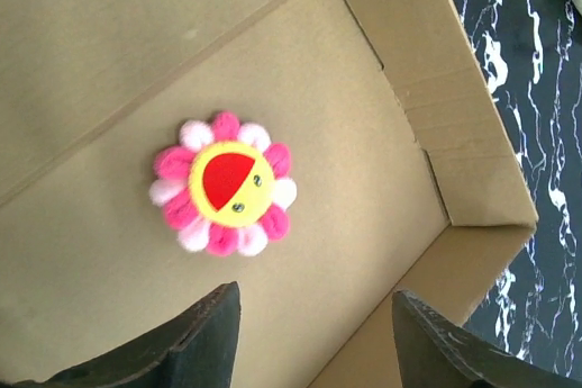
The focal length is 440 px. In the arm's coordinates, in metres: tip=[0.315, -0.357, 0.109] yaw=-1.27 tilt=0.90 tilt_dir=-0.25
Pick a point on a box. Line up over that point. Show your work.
Box: at (348, 59)
Where the gripper would land: (223, 256)
Gap right in the picture ≈ 0.075 m
Gap up in the picture ≈ 0.107 m
Picture right, in the arm's axes = (cos(yaw), sin(yaw)) = (cos(-1.27), sin(-1.27)) = (0.296, -0.955)
Picture up, in the arm's axes = (-sin(yaw), cos(yaw)) = (0.955, 0.296)
Move = gap right · picture right + gap up · picture up = 0.075 · (0.296, -0.955) + 0.107 · (0.955, 0.296) = (0.124, -0.040) m
New position = tip + move = (0.315, -0.357) + (0.124, -0.040) = (0.439, -0.397) m
Length of the move = √(0.124² + (-0.040)²) = 0.130 m
Lined up to begin with (within 0.02 m)? 0.130 ≥ 0.02, so no
